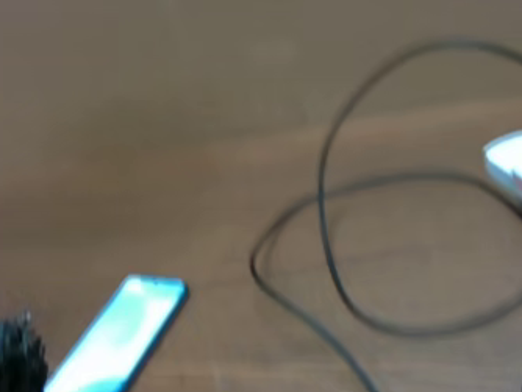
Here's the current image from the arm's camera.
The approach-axis offset between the TCP and the phone at (x=107, y=358) is 25 cm.
With respect to the gripper tips, the lateral displacement of the phone at (x=107, y=358) is 16 cm left.
